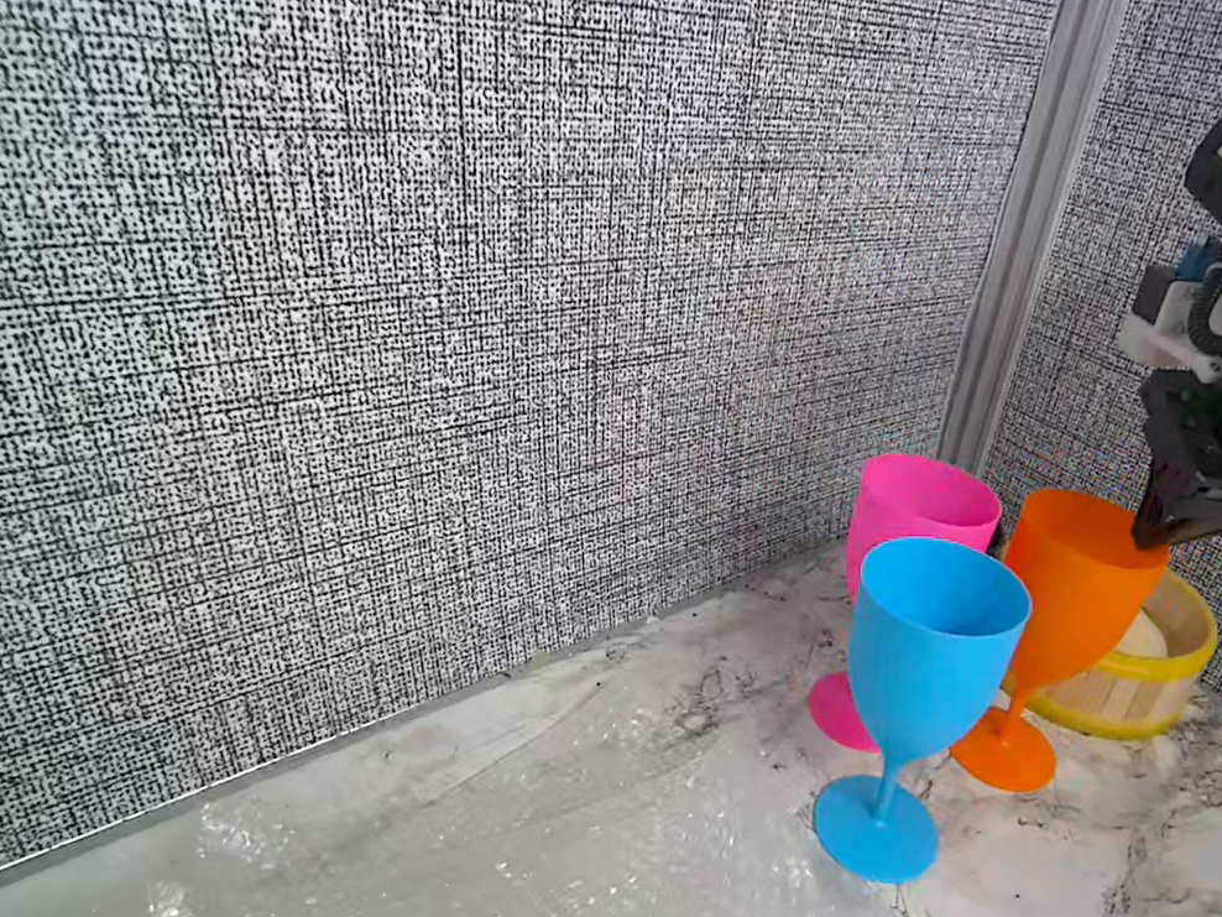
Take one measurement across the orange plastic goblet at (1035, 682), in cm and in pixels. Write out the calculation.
Physical size ≈ 18.1 cm
Edges: (994, 787), (1108, 502)
Apparent size = sqrt((1108 - 994)^2 + (787 - 502)^2) = 307 px
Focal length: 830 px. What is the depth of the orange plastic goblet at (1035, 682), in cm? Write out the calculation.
Depth = focal length * physical size / apparent size = 830 * 18.1 / 307 = 48.9 cm
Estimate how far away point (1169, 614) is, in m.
0.600
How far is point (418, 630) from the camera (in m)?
0.532
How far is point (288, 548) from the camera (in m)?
0.462
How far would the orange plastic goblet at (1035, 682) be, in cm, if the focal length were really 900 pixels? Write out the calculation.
Depth = focal length * physical size / apparent size = 900 * 18.1 / 307 = 53.1 cm
